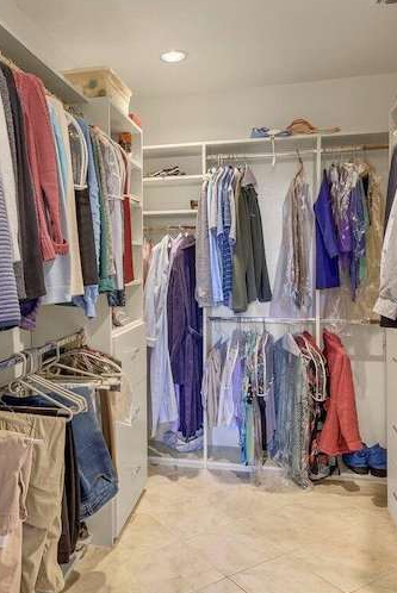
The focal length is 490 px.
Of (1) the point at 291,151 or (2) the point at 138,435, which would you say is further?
(1) the point at 291,151

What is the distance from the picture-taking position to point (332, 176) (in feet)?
10.6

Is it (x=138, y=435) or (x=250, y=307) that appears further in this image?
(x=250, y=307)

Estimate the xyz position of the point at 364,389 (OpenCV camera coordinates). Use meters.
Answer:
(1.09, 0.63, 3.49)

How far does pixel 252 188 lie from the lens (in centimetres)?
330

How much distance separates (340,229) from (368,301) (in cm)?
48

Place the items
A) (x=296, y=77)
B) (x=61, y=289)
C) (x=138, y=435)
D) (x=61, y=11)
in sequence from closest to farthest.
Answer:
(x=61, y=289), (x=61, y=11), (x=138, y=435), (x=296, y=77)

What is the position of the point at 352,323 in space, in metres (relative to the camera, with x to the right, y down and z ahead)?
(0.97, 0.17, 3.35)

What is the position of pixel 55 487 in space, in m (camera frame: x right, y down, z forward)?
(-0.47, 0.63, 1.58)

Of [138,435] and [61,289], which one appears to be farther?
[138,435]

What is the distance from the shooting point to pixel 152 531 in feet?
8.41

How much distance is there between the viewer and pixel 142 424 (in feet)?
9.55

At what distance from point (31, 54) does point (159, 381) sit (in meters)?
2.24

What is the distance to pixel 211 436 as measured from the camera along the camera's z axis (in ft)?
12.1

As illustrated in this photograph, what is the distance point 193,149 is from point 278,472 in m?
2.23

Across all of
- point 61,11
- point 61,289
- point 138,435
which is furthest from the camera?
point 138,435

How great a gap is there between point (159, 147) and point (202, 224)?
0.62 m

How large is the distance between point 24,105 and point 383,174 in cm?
264

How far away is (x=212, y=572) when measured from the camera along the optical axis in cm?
225

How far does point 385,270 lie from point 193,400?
1.67 m

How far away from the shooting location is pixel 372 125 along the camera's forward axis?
11.2 feet

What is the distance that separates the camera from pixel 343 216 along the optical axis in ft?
10.2

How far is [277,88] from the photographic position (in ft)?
11.5
